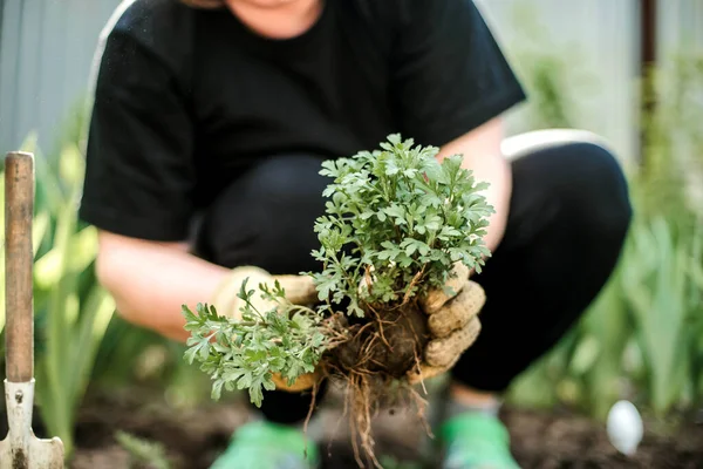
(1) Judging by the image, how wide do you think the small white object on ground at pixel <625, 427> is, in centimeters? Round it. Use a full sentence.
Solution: The physical width of the small white object on ground at pixel <625, 427> comes out to 4 centimeters.
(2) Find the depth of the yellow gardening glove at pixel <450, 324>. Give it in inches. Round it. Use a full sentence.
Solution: The yellow gardening glove at pixel <450, 324> lies at roughly 39 inches from the camera.
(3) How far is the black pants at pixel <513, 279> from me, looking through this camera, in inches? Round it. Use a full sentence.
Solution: Relative to the camera, the black pants at pixel <513, 279> sits at a depth of 47 inches.
